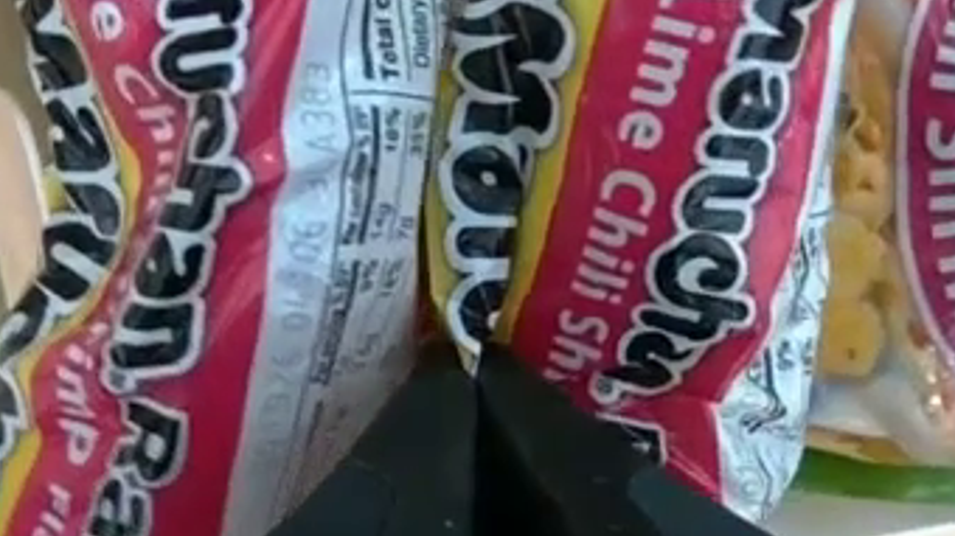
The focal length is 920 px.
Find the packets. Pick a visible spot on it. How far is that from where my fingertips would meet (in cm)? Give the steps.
Where the fingertips would meet: at (479, 377), depth ≈ 10.9 cm
Packets: at (678, 79), depth ≈ 9.7 cm
Ahead = object depth - fingertip depth = 9.7 - 10.9 = -1.2 cm
Right of the fingertips ≈ 2.0 cm
Down from the fingertips ≈ -3.4 cm
Straight-line distance = sqrt(ahead^2 + right^2 + down^2) = sqrt((-1.2)^2 + 2.0^2 + (-3.4)^2) = 4.1 cm
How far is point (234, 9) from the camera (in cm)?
8.9
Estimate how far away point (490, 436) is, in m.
0.09
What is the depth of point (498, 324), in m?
0.11
